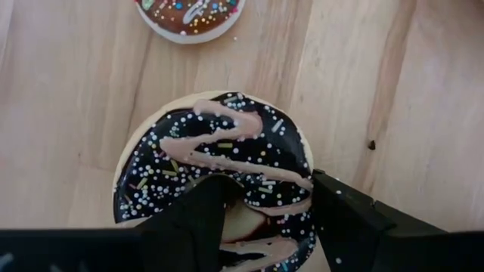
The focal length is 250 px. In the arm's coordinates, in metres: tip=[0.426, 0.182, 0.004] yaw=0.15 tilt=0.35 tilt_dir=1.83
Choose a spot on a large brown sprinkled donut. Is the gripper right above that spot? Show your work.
Large brown sprinkled donut: at (219, 132)
Going straight down, the gripper lands at: (267, 179)
Error right in the picture ≈ -0.018 m
Error up in the picture ≈ 0.020 m
Picture right, in the arm's axes = (cos(yaw), sin(yaw)) = (cos(0.15), sin(0.15)) = (0.989, 0.149)
Picture up, in the arm's axes = (-sin(yaw), cos(yaw)) = (-0.149, 0.989)
Move = error right * picture right + error up * picture up = -0.018 * (0.989, 0.149) + 0.020 * (-0.149, 0.989) = (-0.021, 0.017) m
New position = tip + move = (0.426, 0.182) + (-0.021, 0.017) = (0.405, 0.199) m
Distance to move = sqrt((-0.021)^2 + 0.017^2) = 0.027 m
Lined up (within 0.02 m)? 0.027 >= 0.02, so no
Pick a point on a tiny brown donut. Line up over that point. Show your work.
Tiny brown donut: at (190, 21)
Going straight down, the gripper lands at: (267, 179)
Error right in the picture ≈ -0.031 m
Error up in the picture ≈ 0.063 m
Picture right, in the arm's axes = (cos(yaw), sin(yaw)) = (cos(0.15), sin(0.15)) = (0.989, 0.149)
Picture up, in the arm's axes = (-sin(yaw), cos(yaw)) = (-0.149, 0.989)
Move = error right * picture right + error up * picture up = -0.031 * (0.989, 0.149) + 0.063 * (-0.149, 0.989) = (-0.040, 0.058) m
New position = tip + move = (0.426, 0.182) + (-0.040, 0.058) = (0.386, 0.240) m
Distance to move = sqrt((-0.040)^2 + 0.058^2) = 0.070 m
Already lined up (within 0.02 m)? 0.070 >= 0.02, so no
